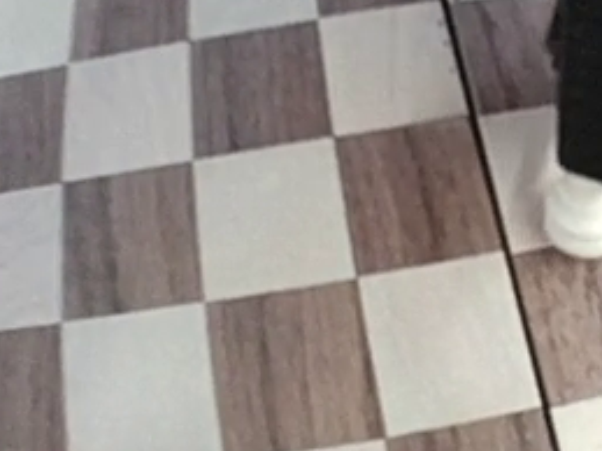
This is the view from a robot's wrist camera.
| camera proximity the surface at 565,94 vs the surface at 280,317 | the surface at 565,94 |
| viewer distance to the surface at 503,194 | 5.9 inches |
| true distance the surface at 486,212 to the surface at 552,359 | 1.2 inches |
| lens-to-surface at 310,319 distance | 5.7 inches |
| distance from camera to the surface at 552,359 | 5.3 inches |
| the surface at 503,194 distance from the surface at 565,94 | 1.8 inches |
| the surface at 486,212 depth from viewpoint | 5.8 inches |
